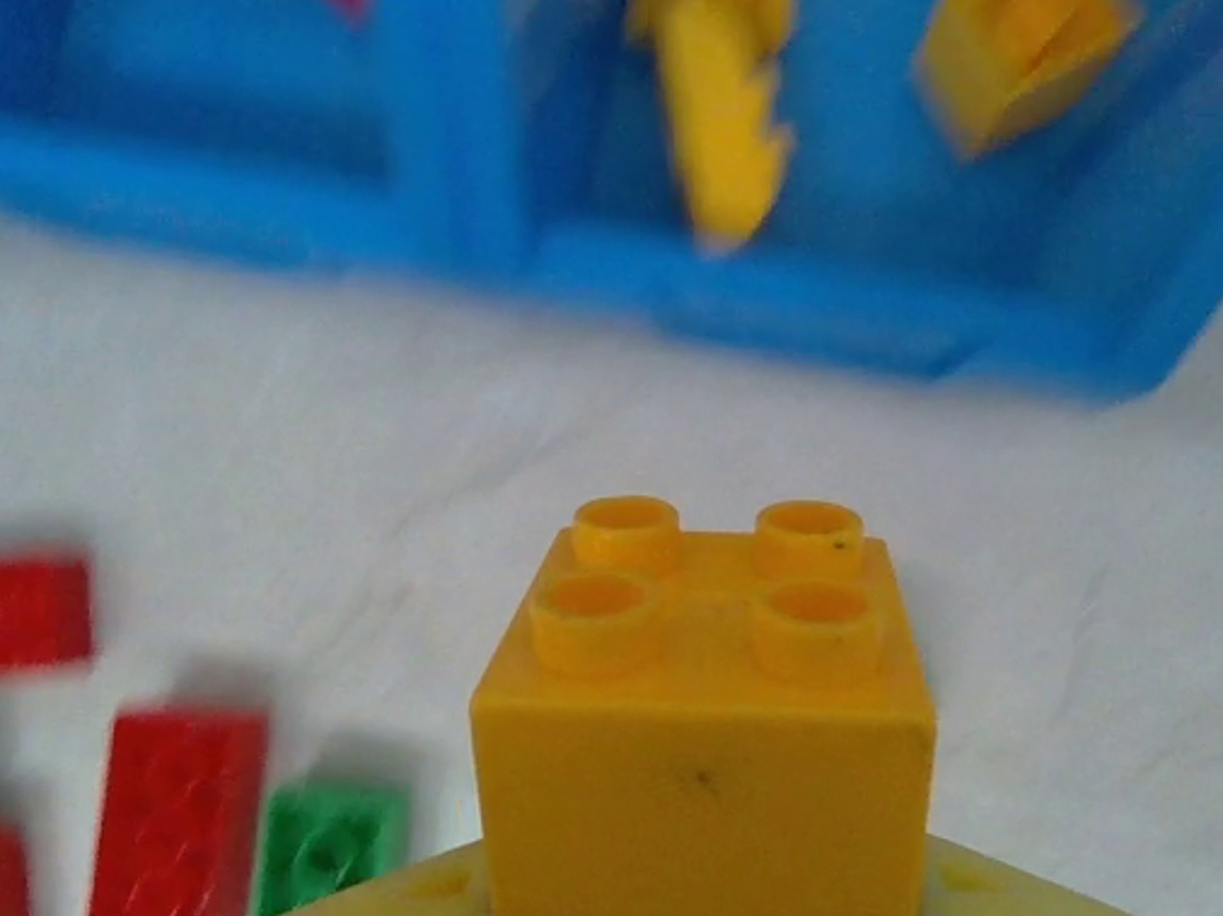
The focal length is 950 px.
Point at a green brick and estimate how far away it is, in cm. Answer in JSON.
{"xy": [332, 832], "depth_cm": 23.9}
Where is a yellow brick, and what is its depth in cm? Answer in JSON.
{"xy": [706, 716], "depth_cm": 6.5}
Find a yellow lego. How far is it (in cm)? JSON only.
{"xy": [719, 83], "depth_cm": 22.8}
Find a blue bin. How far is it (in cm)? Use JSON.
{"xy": [153, 95], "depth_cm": 26.2}
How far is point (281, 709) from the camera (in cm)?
26.0
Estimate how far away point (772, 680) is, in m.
0.068
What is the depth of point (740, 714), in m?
0.065
